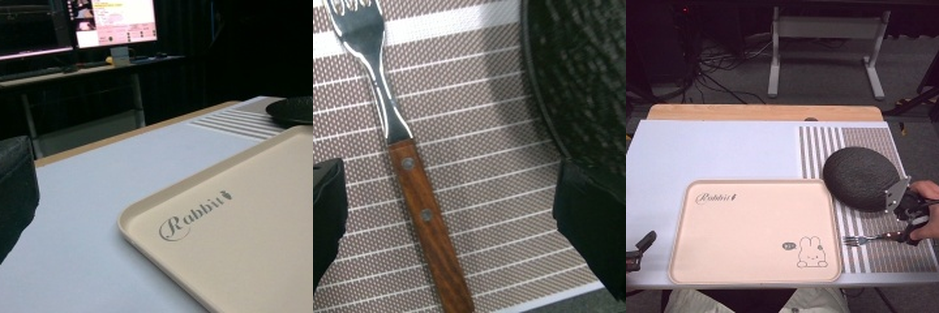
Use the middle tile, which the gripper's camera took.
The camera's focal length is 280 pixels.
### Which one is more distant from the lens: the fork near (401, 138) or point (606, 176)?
I think the fork near (401, 138).

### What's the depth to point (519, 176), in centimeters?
Roughly 16.1 cm from the viewpoint.

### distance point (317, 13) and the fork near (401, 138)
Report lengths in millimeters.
I'd say 70 mm.

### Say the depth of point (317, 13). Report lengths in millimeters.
About 121 mm.

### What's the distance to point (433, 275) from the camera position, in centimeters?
The depth is 14.9 cm.

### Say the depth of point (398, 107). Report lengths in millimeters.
I'd say 136 mm.

